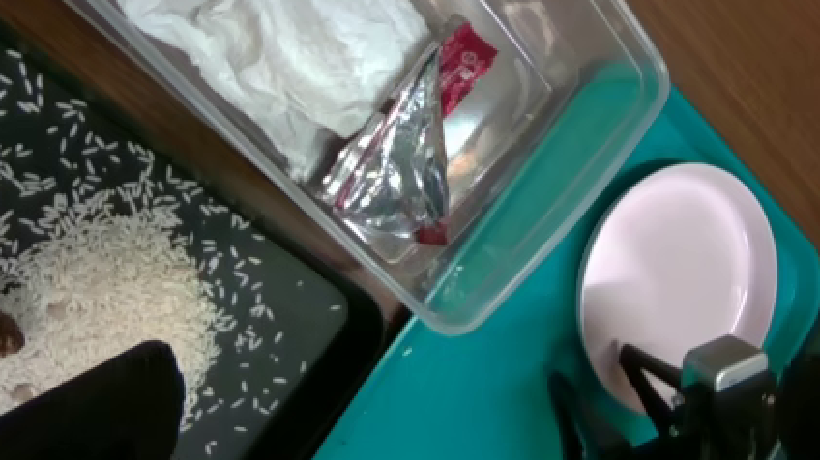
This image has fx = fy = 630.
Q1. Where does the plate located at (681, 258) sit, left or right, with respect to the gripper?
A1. Right

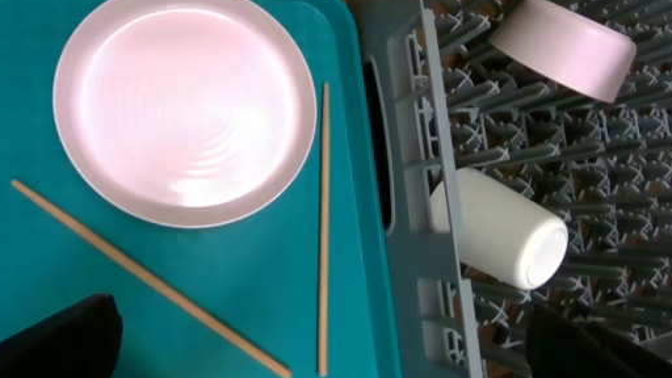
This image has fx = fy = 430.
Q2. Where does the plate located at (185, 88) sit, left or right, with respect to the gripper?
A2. Left

